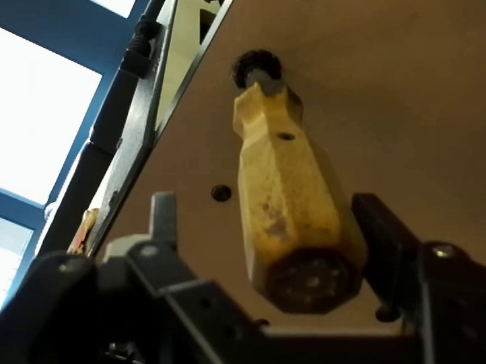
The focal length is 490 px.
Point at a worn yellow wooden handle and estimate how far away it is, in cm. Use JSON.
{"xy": [291, 203], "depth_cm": 15.0}
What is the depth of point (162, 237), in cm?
13.1
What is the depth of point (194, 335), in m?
0.086
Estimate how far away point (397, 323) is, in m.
0.403
